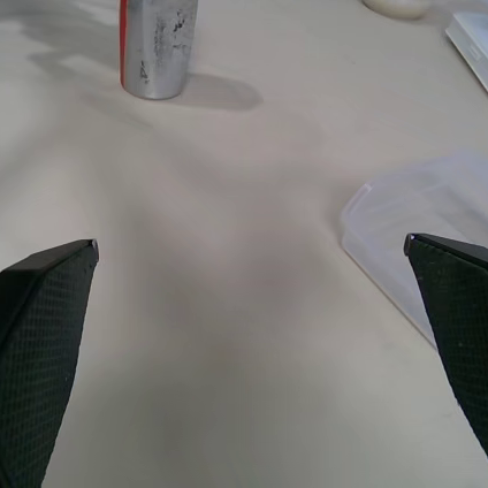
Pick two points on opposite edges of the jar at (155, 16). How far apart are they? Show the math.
Physical size ~ 5.5 cm
Edge pixels: (118, 16), (195, 18)
Apparent size = sqrt((195 - 118)**2 + (18 - 16)**2) = 77 px
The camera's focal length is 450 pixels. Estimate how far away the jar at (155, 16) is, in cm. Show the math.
Distance from the camera = focal length * physical size / apparent size = 450 * 5.5 / 77 = 32.1 cm
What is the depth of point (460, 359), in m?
0.081
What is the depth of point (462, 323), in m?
0.081
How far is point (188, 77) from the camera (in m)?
0.387
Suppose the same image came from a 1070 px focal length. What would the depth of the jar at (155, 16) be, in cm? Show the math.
Distance from the camera = focal length * physical size / apparent size = 1070 * 5.5 / 77 = 76.4 cm
